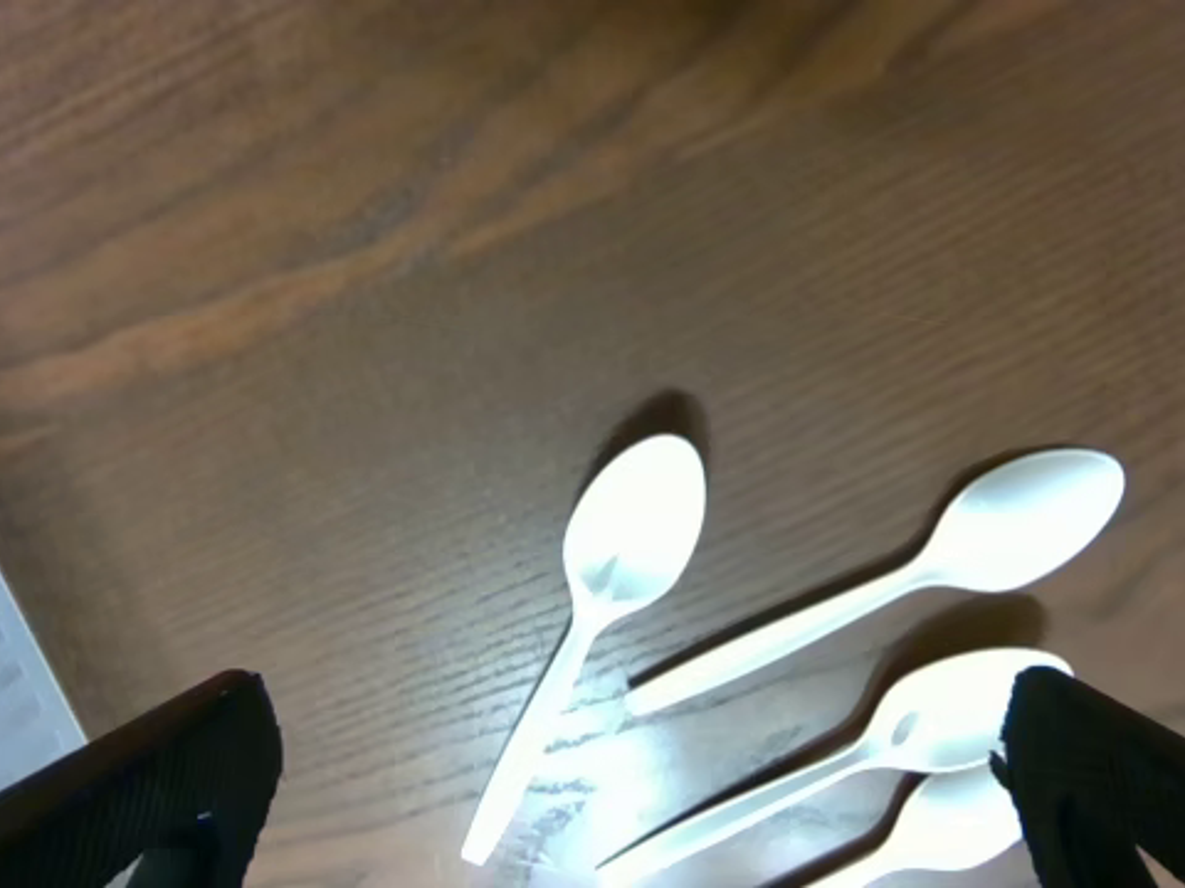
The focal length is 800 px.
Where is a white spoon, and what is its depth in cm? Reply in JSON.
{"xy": [1030, 514], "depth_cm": 24.3}
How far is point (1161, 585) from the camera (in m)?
0.247
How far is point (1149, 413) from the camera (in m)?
0.238
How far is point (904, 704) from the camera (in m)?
0.256
